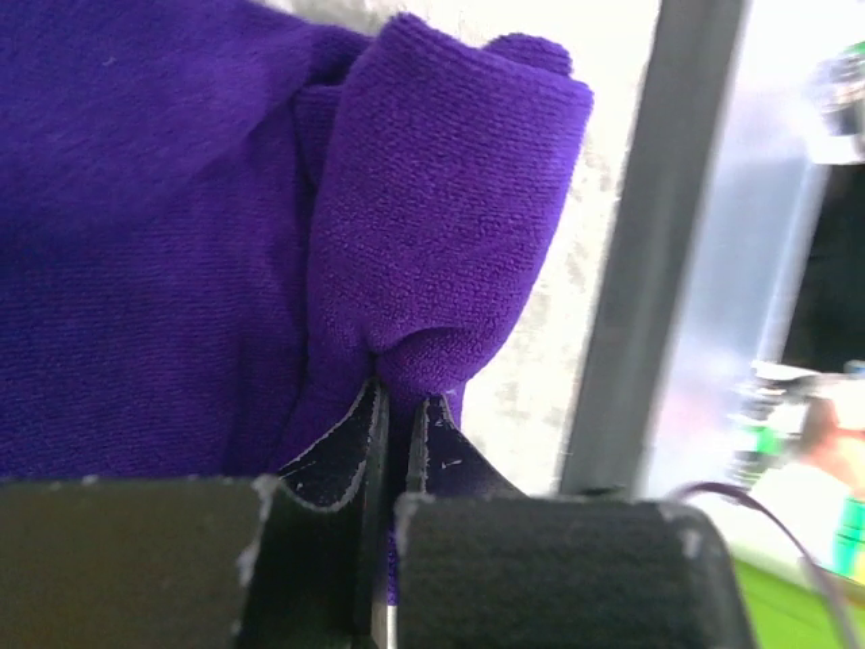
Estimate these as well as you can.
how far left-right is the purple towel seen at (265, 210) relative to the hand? left: 3.4 centimetres
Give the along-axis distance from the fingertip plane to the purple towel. 2.0 centimetres
